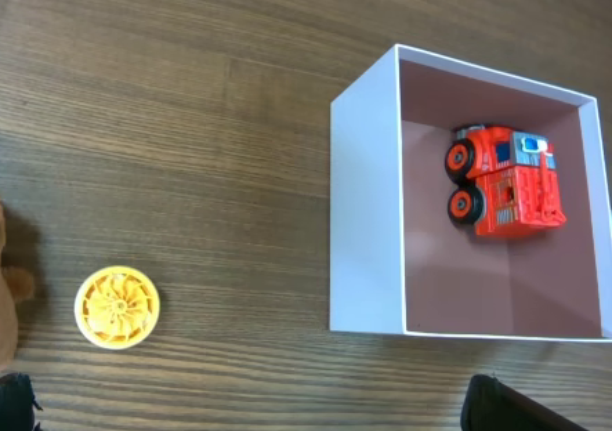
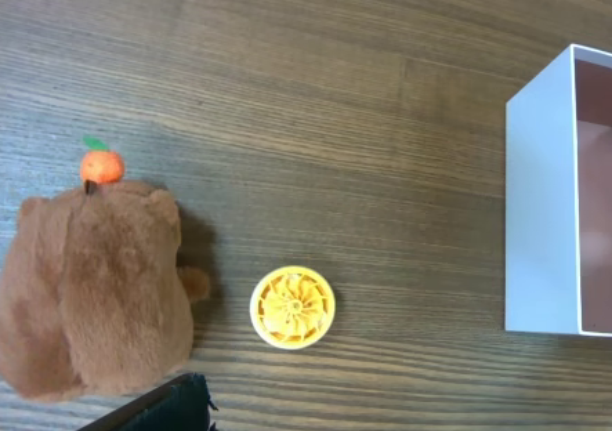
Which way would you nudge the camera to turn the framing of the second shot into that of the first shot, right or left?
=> Right
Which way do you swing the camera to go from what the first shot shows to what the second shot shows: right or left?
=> Left
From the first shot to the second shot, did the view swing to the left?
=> Yes
